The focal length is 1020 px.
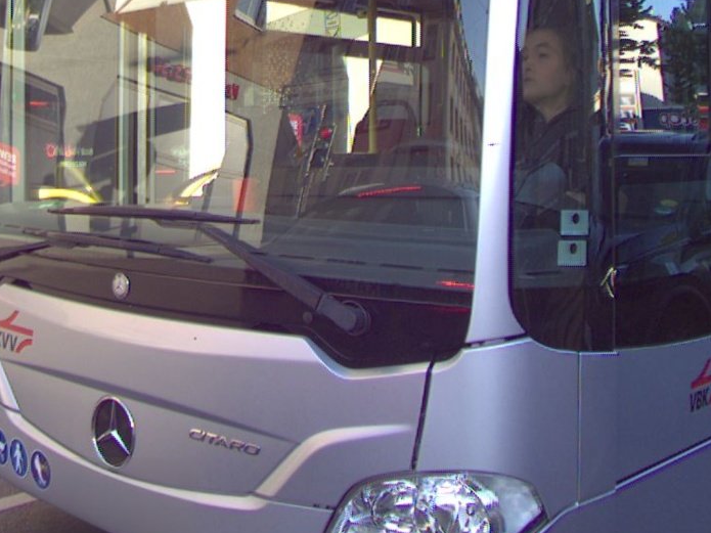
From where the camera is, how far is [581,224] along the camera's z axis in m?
3.40

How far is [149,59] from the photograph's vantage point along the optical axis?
4.60 metres

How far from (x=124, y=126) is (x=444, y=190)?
7.71 ft

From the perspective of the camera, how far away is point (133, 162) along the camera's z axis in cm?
458

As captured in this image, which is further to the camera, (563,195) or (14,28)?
(14,28)

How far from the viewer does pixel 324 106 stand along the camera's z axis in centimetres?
380

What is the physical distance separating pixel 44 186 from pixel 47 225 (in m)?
0.96

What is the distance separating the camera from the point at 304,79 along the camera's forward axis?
3.83m

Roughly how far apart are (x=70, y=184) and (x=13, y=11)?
2.47 ft

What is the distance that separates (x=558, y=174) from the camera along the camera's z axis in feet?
8.53

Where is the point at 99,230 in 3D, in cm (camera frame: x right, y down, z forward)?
(-80, -10, 315)

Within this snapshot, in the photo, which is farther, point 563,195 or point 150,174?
point 150,174

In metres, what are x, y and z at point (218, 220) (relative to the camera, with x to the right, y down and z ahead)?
(-0.41, -0.13, 3.11)

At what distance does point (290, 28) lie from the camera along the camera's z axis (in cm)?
369

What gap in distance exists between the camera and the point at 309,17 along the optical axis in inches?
147

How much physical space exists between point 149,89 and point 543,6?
8.54ft

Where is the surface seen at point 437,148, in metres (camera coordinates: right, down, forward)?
(0.19, -0.27, 2.56)

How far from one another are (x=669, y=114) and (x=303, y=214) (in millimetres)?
1345

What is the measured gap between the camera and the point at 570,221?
11.1ft

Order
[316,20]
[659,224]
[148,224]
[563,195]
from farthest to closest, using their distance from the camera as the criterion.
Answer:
[316,20] → [659,224] → [148,224] → [563,195]

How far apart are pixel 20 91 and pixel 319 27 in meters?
1.25

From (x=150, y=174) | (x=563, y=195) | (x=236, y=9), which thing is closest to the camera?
(x=563, y=195)

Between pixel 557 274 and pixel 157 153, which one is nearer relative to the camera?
pixel 157 153
